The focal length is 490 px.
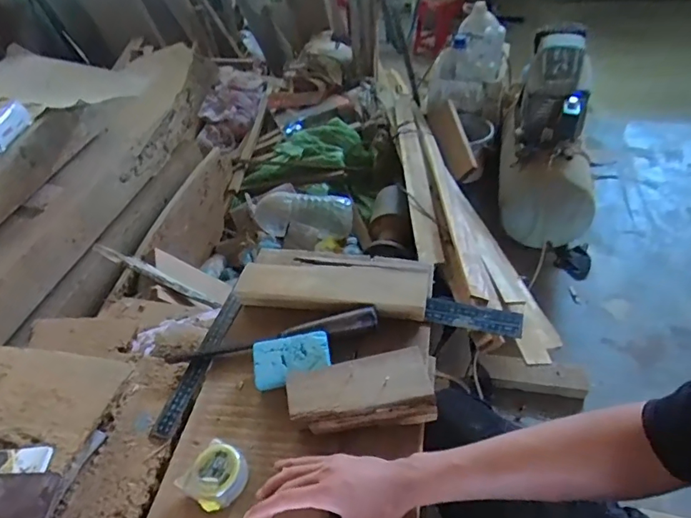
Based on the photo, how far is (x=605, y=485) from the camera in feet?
1.465

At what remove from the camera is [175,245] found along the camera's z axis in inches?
50.21

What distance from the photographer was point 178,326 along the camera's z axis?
93.3 cm

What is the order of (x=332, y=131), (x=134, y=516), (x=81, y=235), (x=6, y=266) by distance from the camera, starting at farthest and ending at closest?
(x=332, y=131) > (x=81, y=235) > (x=6, y=266) > (x=134, y=516)

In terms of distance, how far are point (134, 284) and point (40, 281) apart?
17.9cm

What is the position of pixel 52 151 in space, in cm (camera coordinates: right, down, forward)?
(-63.0, -23.2, 104.5)

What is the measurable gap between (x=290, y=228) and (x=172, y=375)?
816mm

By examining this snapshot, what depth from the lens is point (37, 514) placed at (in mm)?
505

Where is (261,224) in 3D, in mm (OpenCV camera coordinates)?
(-282, -116, 1627)

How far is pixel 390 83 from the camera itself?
7.800ft

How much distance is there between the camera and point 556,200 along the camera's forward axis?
1.539 m

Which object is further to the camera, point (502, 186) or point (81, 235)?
point (502, 186)

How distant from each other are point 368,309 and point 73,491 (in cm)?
43.1

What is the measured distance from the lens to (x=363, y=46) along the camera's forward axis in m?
2.013

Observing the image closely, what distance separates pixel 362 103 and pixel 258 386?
157.6 centimetres

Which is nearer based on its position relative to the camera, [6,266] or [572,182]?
[6,266]

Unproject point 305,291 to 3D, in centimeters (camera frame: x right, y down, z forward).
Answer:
(-6.0, 4.9, 73.3)

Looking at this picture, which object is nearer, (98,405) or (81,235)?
(98,405)

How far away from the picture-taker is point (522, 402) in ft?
4.239

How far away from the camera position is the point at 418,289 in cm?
70.7

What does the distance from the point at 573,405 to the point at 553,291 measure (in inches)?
15.50

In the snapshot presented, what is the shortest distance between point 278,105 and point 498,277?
1.258 metres

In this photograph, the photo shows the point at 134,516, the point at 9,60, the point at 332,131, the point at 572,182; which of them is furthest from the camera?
the point at 332,131
